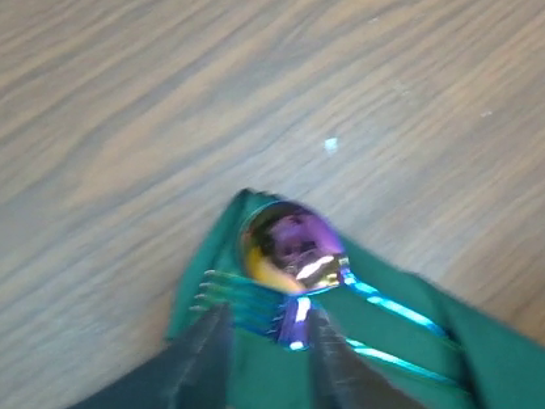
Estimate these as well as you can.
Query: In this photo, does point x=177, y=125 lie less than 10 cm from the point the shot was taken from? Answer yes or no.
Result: no
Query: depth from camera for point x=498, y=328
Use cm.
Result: 23.6 cm from the camera.
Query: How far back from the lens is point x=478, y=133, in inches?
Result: Depth: 10.5 in.
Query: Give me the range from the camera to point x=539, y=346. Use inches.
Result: Estimated at 9.5 in.
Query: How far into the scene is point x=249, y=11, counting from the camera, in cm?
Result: Around 25.3 cm.
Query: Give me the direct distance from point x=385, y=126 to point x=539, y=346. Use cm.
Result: It comes to 13.4 cm.
